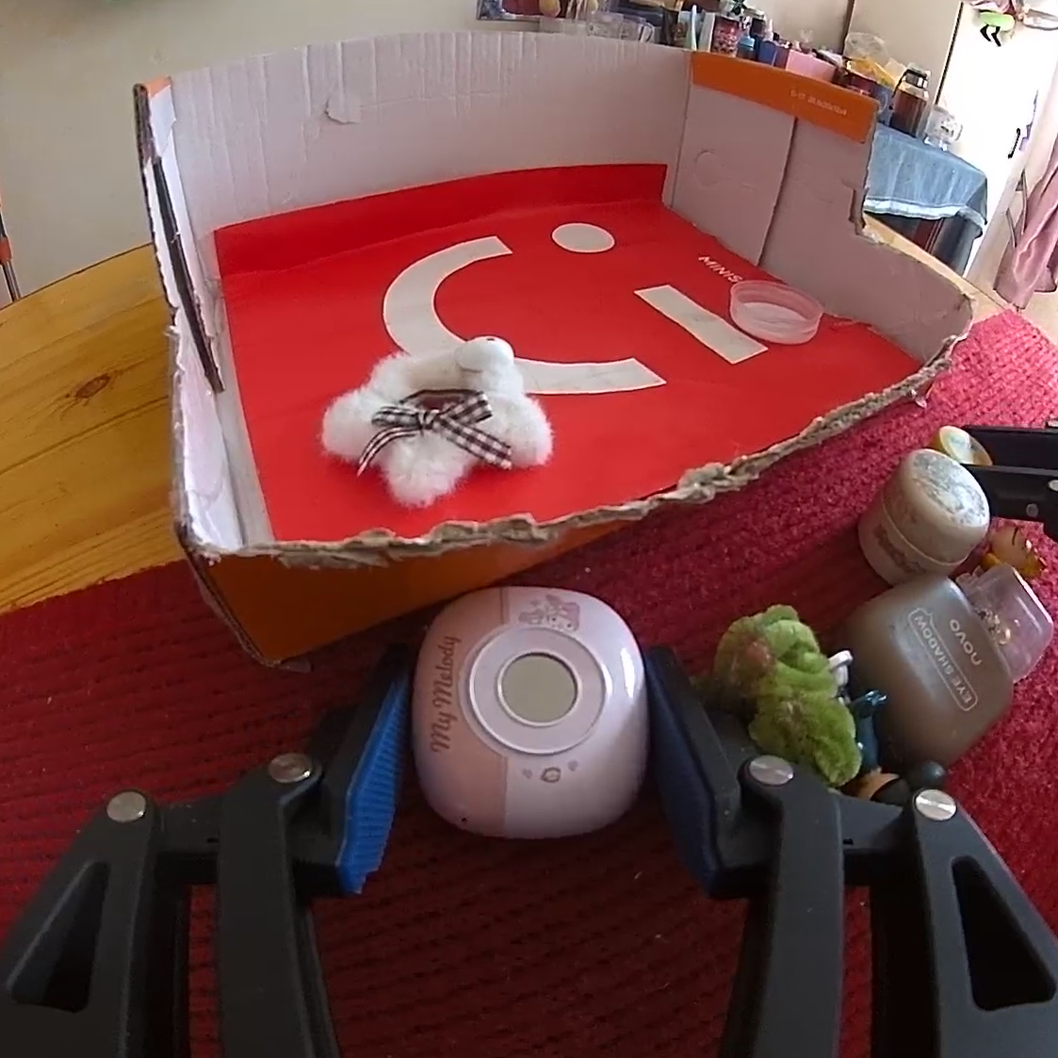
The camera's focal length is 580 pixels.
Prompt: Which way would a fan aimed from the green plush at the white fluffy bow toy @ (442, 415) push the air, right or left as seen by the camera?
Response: Left.

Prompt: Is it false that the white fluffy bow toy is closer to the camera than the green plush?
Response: Yes.

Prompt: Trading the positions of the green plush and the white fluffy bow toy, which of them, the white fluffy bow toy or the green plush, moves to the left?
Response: The green plush.

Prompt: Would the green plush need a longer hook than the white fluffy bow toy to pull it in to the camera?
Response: No.

